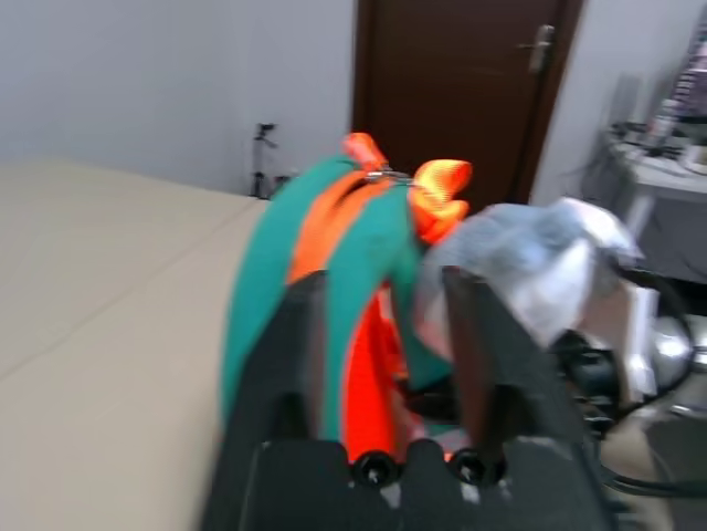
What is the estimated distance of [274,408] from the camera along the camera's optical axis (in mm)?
76

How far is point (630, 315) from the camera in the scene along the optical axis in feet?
0.754

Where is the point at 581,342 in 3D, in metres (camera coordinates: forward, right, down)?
(0.242, 0.126, 0.042)

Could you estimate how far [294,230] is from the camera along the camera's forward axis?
0.700 ft

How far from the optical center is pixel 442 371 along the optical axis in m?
0.241

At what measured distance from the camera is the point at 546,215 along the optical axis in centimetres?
16.1

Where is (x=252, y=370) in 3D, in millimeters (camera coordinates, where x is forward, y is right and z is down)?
(85, -20, 20)

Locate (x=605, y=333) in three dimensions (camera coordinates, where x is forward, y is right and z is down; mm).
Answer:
(242, 140, 37)

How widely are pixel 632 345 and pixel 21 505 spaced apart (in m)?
0.410

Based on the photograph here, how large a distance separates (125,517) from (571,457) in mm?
343

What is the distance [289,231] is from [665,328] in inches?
8.63

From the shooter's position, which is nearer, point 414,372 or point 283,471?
point 283,471

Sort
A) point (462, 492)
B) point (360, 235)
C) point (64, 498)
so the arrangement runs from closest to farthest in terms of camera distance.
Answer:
point (462, 492) < point (360, 235) < point (64, 498)

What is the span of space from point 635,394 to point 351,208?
17.0 cm

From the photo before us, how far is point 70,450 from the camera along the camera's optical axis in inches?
13.50

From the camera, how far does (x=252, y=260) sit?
0.705 feet

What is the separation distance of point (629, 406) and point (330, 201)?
18.0 centimetres

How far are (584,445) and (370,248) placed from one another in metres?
0.141

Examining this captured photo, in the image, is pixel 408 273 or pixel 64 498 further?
pixel 64 498

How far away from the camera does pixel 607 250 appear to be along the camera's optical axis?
219 mm

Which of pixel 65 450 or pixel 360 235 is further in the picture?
pixel 65 450

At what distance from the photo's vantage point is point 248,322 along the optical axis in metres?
0.209

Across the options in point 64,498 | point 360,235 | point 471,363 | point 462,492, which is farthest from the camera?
point 64,498
